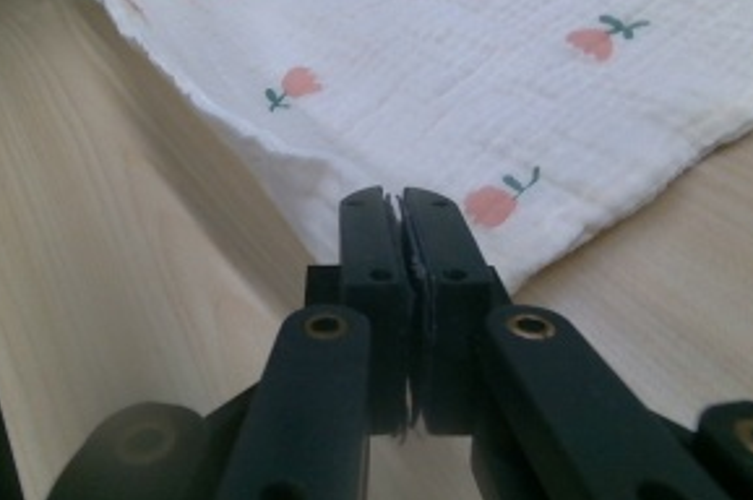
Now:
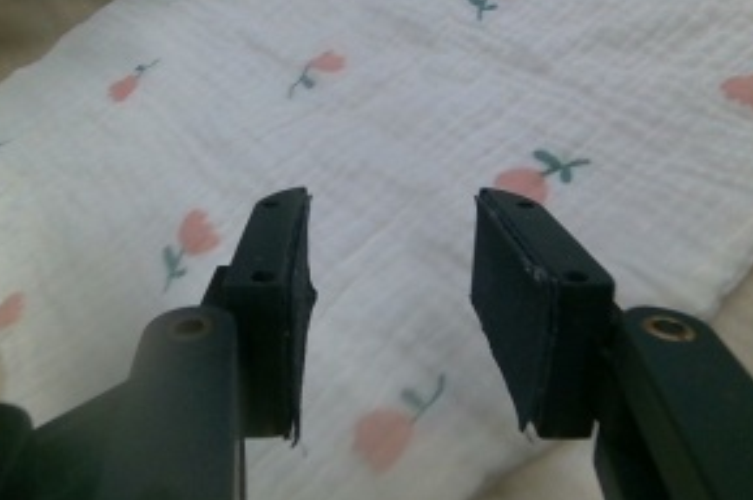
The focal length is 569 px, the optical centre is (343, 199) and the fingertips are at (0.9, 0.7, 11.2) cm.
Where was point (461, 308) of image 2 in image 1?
[548, 123]
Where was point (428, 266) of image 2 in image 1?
[515, 97]
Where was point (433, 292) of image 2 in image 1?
[522, 114]
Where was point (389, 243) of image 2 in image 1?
[478, 84]
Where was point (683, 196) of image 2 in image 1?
[733, 43]
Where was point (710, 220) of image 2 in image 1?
out of view
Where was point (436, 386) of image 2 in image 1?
[532, 175]
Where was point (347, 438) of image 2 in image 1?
[461, 207]
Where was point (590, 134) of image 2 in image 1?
[648, 3]
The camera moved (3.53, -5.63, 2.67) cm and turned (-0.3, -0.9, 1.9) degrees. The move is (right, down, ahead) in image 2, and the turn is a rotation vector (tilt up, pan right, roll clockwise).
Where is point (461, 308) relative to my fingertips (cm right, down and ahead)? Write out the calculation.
In image 1: (548, 123)
Lens distortion: small
Without the rotation = (548, 123) rotated by (0.3, 0.9, -1.9) degrees = (556, 113)
Parallax in y = 113 - 308 = -195 px
Pixels from centre = 113 - 199 = -86 px
Depth = (focal length * move down - pixels from centre * move ahead) / parallax = (569 * (-5.63) - (-86) * 2.67) / (-195) = (-3203.47 - (-229.62)) / (-195) = -2973.85 / (-195) = 15.3 cm
Right of the camera = (x - centre x) * depth / focal length = (461 - 343) * 15.3 / 569 = 3.2 cm
Down from the camera = (y - centre y) * depth / focal length = (308 - 199) * 15.3 / 569 = 2.9 cm
Offset = (right, down, depth) - fingertips = (3.2, 2.9, 15.3) - (0.9, 0.7, 11.2) = (2.3, 2.2, 4.1) cm
Between the fingers? no
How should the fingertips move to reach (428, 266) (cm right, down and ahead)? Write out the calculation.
In image 1: (515, 97)
Lens distortion: small
Without the rotation = (515, 97) rotated by (0.3, 0.9, -1.9) degrees = (521, 88)
Parallax in y = 88 - 266 = -178 px
Pixels from centre = 88 - 199 = -111 px
Depth = (focal length * move down - pixels from centre * move ahead) / parallax = (569 * (-5.63) - (-111) * 2.67) / (-178) = (-3203.47 - (-296.37)) / (-178) = -2907.1 / (-178) = 16.3 cm
Right of the camera = (x - centre x) * depth / focal length = (428 - 343) * 16.3 / 569 = 2.4 cm
Down from the camera = (y - centre y) * depth / focal length = (266 - 199) * 16.3 / 569 = 1.9 cm
Offset = (right, down, depth) - fingertips = (2.4, 1.9, 16.3) - (0.9, 0.7, 11.2) = (1.5, 1.2, 5.1) cm
Between the fingers? no
